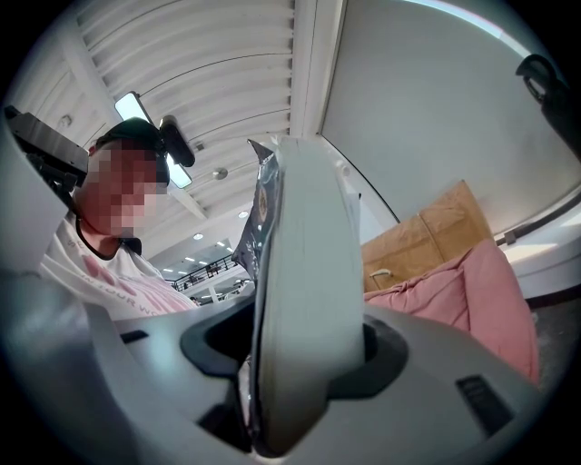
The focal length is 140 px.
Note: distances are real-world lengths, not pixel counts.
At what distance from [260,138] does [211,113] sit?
2.340 feet

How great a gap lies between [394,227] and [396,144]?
0.696 m

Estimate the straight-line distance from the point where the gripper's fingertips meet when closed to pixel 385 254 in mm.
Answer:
1403

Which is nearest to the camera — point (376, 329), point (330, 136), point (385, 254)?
point (376, 329)

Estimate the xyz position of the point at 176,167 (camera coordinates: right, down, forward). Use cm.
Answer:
(-111.2, -62.3, 104.7)

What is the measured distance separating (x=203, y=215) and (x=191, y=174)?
702 mm

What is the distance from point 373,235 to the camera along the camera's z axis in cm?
131.5

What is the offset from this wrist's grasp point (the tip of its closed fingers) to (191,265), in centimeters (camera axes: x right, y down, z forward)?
(-301.5, 102.1, 349.6)

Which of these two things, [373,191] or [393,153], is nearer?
[393,153]

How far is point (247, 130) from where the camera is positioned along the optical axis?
1.444 m

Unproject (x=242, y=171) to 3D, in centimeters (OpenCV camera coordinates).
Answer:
(-72.7, -92.8, 197.0)

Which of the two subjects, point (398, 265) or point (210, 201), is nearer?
point (398, 265)

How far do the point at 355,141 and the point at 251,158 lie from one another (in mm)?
1417

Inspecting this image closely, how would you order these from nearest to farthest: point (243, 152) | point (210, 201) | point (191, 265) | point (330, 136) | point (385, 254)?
point (385, 254), point (330, 136), point (243, 152), point (210, 201), point (191, 265)

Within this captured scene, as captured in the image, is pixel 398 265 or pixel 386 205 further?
pixel 386 205

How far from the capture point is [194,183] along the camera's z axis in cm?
168.2

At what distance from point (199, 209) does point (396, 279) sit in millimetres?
2686

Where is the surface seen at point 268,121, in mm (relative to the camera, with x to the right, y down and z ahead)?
(-270, -1389, 1451)

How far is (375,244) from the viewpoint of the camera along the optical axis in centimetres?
125.4

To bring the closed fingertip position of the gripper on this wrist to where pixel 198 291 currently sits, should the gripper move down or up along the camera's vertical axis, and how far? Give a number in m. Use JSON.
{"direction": "down", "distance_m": 1.710}

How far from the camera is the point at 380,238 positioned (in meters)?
1.165

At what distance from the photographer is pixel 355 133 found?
114.1 centimetres

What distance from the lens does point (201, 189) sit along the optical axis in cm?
183.5

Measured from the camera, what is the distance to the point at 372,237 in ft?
4.369

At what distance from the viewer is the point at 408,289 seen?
0.344m

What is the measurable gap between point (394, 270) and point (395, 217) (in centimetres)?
51.7

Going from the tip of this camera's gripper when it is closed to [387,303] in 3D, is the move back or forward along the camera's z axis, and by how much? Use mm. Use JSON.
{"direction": "forward", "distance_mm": 278}
